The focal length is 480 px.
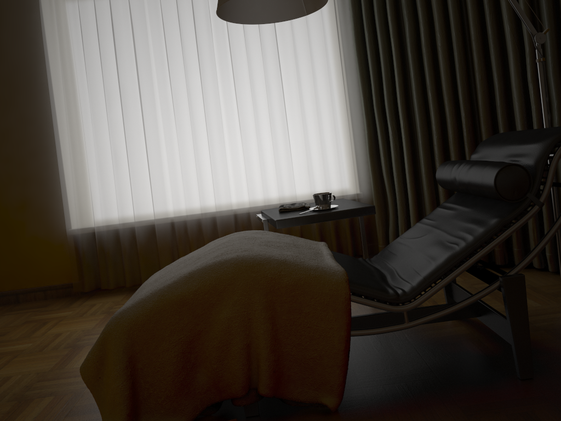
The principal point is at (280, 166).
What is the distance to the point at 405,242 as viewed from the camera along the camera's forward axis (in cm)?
201

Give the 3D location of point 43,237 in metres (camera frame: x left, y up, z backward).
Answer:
(1.69, -0.50, -3.44)

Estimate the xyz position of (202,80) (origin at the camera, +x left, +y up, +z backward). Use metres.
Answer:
(0.54, 0.59, -3.34)

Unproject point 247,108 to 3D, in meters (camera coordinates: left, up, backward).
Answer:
(0.23, 0.41, -3.39)

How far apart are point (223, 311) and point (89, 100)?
90.8 inches

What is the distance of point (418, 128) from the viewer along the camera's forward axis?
118 inches

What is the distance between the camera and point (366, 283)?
1630 millimetres

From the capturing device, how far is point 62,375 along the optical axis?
2066mm

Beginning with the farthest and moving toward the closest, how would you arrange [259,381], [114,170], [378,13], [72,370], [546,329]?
[114,170]
[378,13]
[72,370]
[546,329]
[259,381]

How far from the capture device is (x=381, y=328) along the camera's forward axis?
1583 mm

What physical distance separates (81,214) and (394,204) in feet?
7.02

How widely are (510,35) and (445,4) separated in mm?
451

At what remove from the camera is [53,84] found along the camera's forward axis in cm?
334

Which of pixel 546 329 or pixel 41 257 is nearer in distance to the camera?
pixel 546 329

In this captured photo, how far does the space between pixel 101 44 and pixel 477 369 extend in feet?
9.71

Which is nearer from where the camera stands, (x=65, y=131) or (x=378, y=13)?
(x=378, y=13)

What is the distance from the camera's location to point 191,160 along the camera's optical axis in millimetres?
3388

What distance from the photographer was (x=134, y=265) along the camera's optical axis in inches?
134

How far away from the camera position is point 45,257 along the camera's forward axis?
3.45m

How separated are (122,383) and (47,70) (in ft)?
8.31

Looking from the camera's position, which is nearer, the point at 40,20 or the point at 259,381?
the point at 259,381

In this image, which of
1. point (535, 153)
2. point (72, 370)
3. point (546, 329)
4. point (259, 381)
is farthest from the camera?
point (72, 370)

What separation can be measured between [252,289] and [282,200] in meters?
1.84
